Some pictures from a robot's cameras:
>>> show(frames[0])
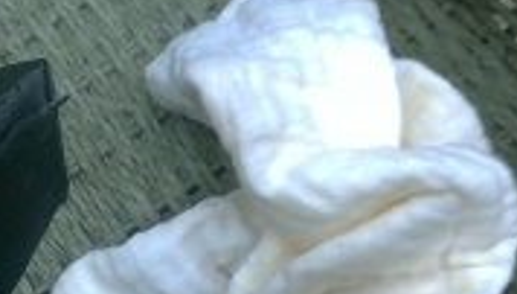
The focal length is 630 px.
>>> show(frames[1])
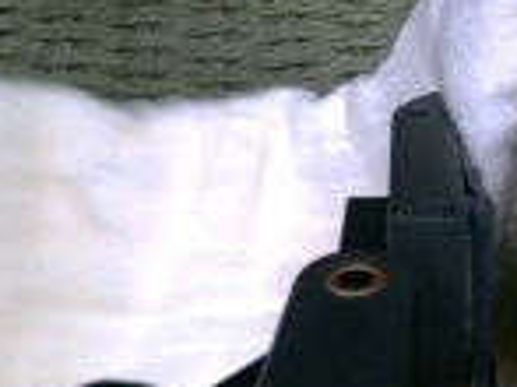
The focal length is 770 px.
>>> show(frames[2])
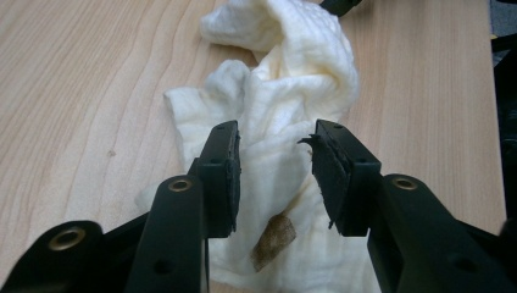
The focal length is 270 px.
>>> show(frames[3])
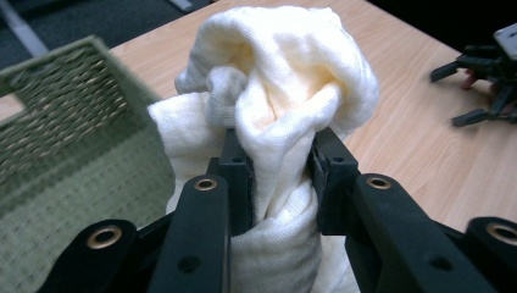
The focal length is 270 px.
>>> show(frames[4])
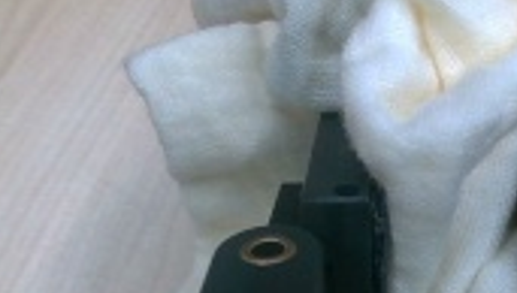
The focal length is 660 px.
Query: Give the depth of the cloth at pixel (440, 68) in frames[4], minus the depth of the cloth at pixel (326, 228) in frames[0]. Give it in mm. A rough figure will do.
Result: -55 mm
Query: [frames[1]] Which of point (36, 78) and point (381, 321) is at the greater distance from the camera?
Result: point (36, 78)
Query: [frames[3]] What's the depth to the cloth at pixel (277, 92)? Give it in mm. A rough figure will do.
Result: roughly 92 mm
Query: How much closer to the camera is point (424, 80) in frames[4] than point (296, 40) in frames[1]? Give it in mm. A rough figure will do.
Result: 183 mm
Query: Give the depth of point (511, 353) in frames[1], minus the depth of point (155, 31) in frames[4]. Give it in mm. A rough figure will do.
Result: -173 mm
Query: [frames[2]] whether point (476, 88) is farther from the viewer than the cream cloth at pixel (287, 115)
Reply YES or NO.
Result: YES
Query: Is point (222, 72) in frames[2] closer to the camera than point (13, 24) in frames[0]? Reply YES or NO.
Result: YES
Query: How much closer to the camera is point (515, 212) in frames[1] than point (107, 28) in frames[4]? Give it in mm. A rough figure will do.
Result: 176 mm
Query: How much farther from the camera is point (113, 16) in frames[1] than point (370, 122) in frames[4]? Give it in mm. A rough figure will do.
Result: 202 mm
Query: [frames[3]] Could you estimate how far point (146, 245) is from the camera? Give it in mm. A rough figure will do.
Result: roughly 66 mm
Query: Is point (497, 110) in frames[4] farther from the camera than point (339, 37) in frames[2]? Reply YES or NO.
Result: NO
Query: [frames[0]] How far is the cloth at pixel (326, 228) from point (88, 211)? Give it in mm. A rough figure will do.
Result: roughly 85 mm
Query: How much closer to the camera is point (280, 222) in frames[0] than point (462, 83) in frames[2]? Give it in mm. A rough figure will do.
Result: 46 mm
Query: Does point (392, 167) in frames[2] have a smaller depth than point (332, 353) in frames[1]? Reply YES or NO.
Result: NO
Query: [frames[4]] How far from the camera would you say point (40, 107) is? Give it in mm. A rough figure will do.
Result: roughly 243 mm
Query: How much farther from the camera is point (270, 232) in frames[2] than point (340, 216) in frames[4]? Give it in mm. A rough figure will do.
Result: 54 mm
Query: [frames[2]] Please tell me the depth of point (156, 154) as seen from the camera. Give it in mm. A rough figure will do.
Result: roughly 153 mm
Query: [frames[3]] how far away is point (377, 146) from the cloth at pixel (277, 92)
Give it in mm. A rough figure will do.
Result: roughly 330 mm
